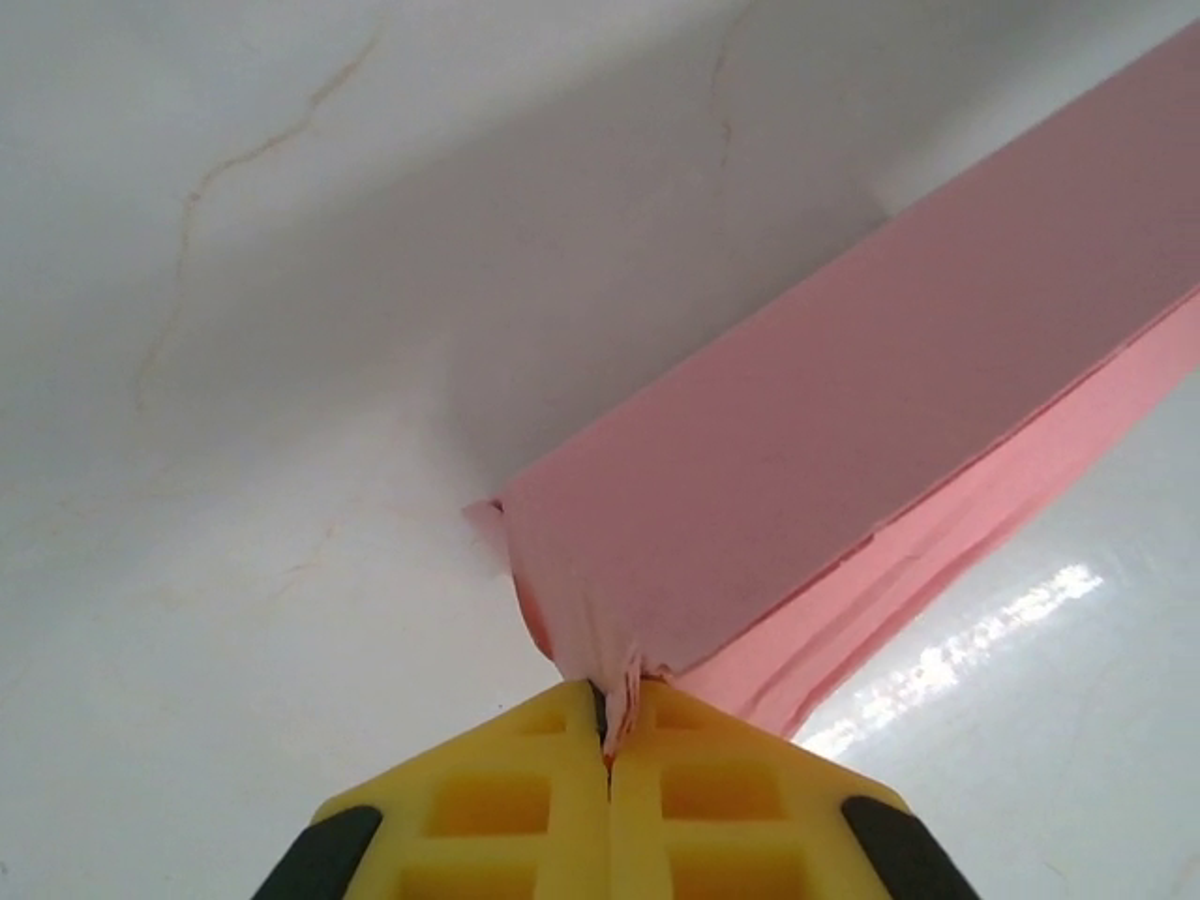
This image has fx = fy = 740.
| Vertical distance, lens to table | 8.6 inches |
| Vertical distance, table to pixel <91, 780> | 0.0 inches |
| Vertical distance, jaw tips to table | 5.0 inches |
